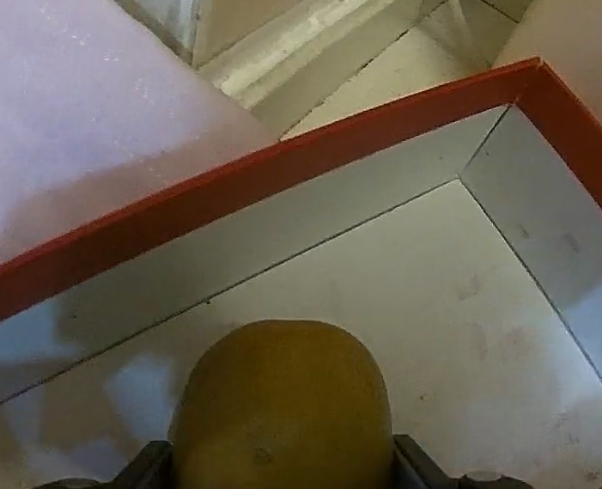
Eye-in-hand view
<question>What's farther from the viewpoint: the brown oval kiwi seen at [278, 454] or the surface at [20, 366]?</question>
<answer>the surface at [20, 366]</answer>
<question>In this picture, how far from the camera is the surface at [80, 93]?</question>
<answer>180 mm</answer>
<question>How far away from the viewer does the surface at [538, 236] sit?</question>
<answer>215 mm</answer>
<question>From the camera's point of view, which is nearer: the surface at [544, 401] or the surface at [244, 398]?</question>
<answer>the surface at [244, 398]</answer>
<question>What depth would a depth sensor at the camera report for the surface at [483, 342]?</question>
<answer>209 mm</answer>
<question>Give me the range from the camera to the surface at [212, 114].</question>
<answer>187 mm</answer>
<question>Quick check: how far is the surface at [20, 366] from the brown oval kiwi seen at [278, 454]?</question>
<answer>77 mm</answer>
